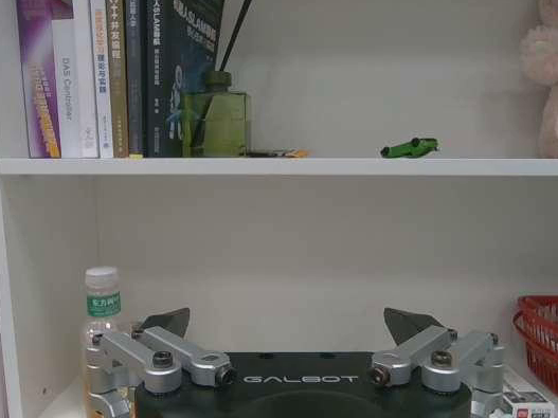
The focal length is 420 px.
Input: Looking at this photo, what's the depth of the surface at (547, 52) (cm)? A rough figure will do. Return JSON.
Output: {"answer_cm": 57}
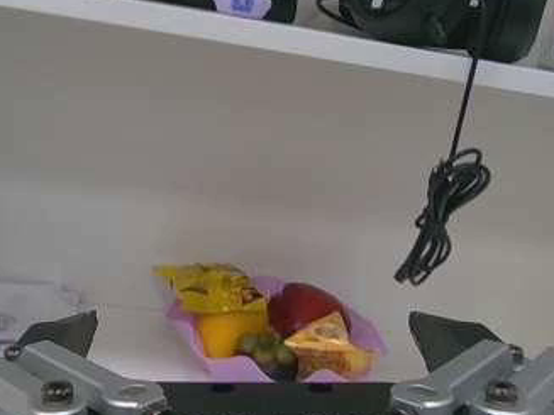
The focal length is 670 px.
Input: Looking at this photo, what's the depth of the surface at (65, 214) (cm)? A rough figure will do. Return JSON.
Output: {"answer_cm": 73}
